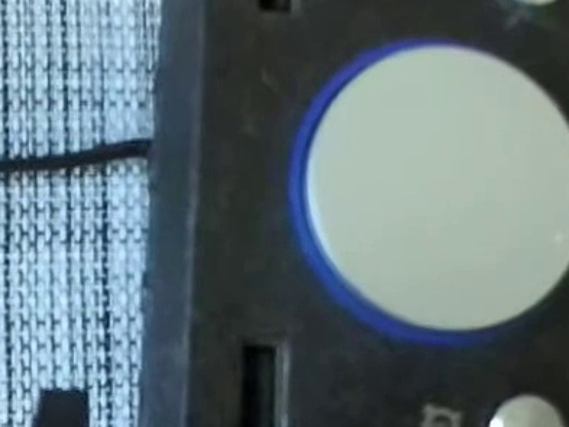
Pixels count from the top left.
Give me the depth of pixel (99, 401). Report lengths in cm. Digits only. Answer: 19.7
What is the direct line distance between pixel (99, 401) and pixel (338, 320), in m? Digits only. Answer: 0.071
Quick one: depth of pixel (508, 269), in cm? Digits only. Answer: 14.8
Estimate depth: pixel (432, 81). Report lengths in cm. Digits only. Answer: 15.1
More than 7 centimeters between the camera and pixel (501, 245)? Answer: Yes
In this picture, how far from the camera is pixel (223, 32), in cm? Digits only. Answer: 14.8
